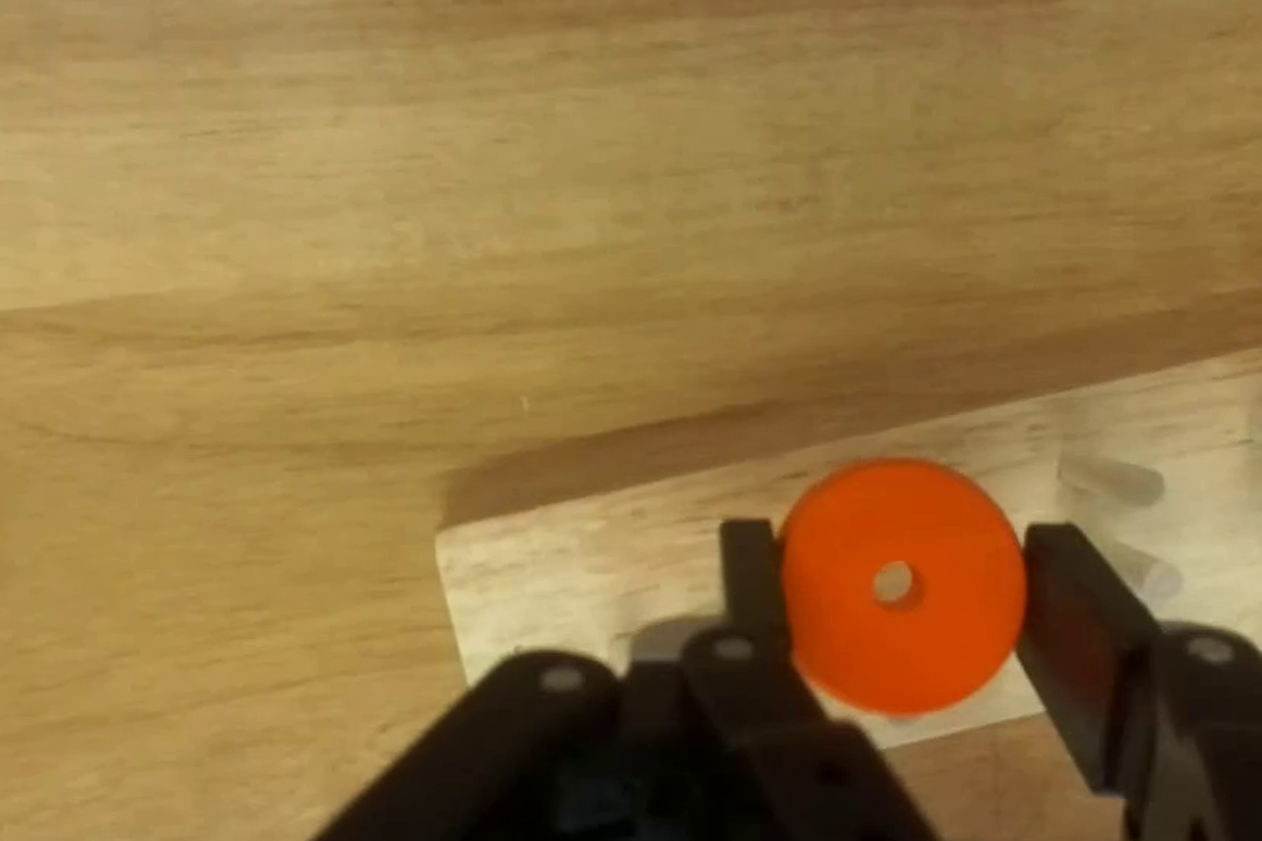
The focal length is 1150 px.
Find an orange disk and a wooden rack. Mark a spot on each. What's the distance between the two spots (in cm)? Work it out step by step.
Orange disk: at (949, 595), depth ~ 16.5 cm
Wooden rack: at (1220, 508), depth ~ 19.5 cm
Difference across the image ~ 5.4 cm
Depth difference = 19.5 - 16.5 = 3.0 cm
Total distance = sqrt(difference across the image**2 + depth difference**2) = sqrt(5.4**2 + 3.0**2) = 6.2 cm
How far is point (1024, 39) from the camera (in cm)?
19.4
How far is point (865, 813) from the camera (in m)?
0.092
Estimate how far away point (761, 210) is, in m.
0.195
